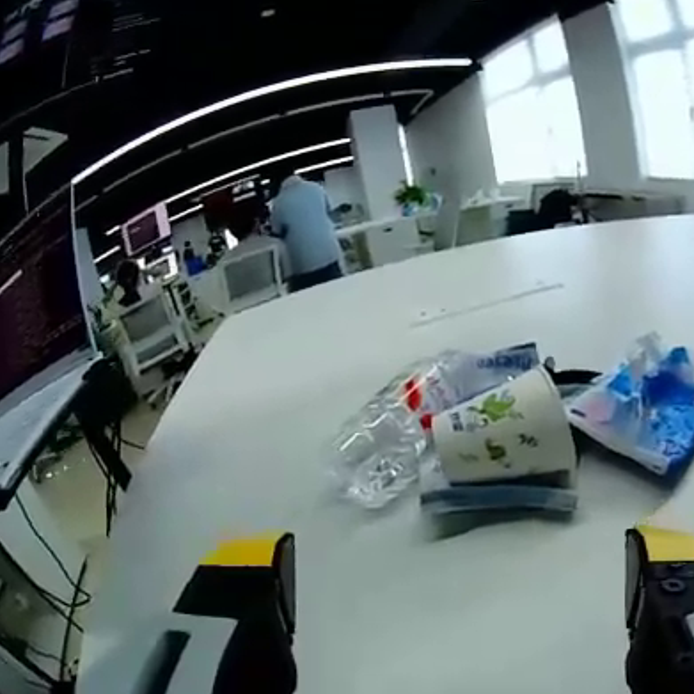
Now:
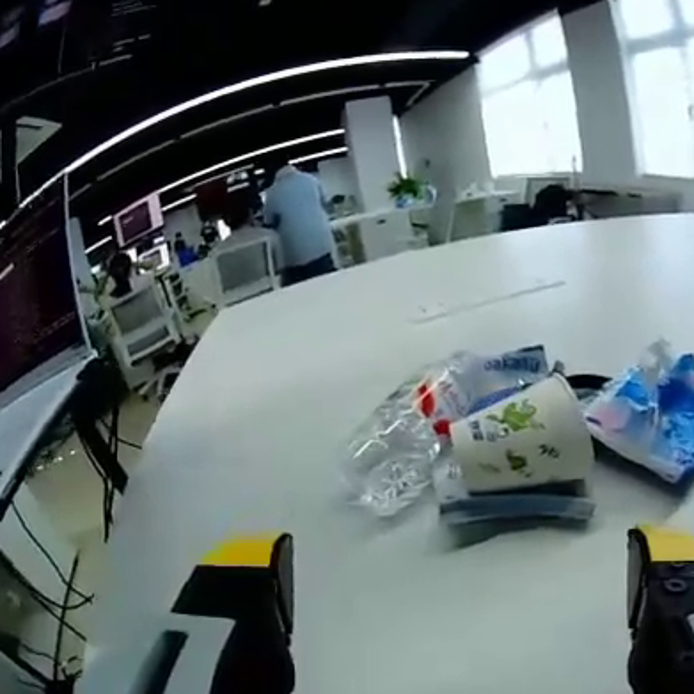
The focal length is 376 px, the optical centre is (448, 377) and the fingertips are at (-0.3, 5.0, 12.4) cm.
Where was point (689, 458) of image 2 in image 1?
[677, 450]
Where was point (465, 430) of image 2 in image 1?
[446, 421]
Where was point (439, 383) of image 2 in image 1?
[427, 378]
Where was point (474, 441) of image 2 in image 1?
[454, 431]
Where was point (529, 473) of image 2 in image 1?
[509, 463]
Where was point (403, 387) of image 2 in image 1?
[392, 384]
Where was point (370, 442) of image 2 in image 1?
[356, 435]
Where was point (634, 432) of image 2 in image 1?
[620, 423]
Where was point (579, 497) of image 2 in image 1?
[562, 489]
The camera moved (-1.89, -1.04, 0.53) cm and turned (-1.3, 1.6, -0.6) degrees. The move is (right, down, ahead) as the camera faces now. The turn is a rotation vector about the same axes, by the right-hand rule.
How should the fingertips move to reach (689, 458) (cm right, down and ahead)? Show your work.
Match in image 1: (677, 450)
Lens distortion: too large to triangulate
Depth: about 22.7 cm
Right of the camera: about 17.4 cm
Down from the camera: about 5.9 cm
Offset = (right, down, depth) - fingertips = (17.4, 5.9, 22.7) - (-0.3, 5.0, 12.4) = (17.7, 0.9, 10.3) cm
Is that point where the fingertips would close? no
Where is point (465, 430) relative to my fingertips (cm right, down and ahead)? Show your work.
Match in image 1: (446, 421)
Lens distortion: small
With the camera's turn undone = (446, 421) rotated by (1.3, -1.6, 0.6) degrees = (435, 412)
Disparity in x = 435 - 465 = -30 px
Pixels from centre = 435 - 448 = -13 px
Depth = (focal length * move right - pixels from centre * move ahead) / disparity = (376 * (-1.89) - (-13) * 0.53) / (-30) = (-710.64 - (-6.89)) / (-30) = -703.75 / (-30) = 23.5 cm
Right of the camera = (x - centre x) * depth / focal length = (465 - 448) * 23.5 / 376 = 1.1 cm
Down from the camera = (y - centre y) * depth / focal length = (430 - 377) * 23.5 / 376 = 3.3 cm
Offset = (right, down, depth) - fingertips = (1.1, 3.3, 23.5) - (-0.3, 5.0, 12.4) = (1.4, -1.7, 11.1) cm
Is that point where the fingertips would close? no
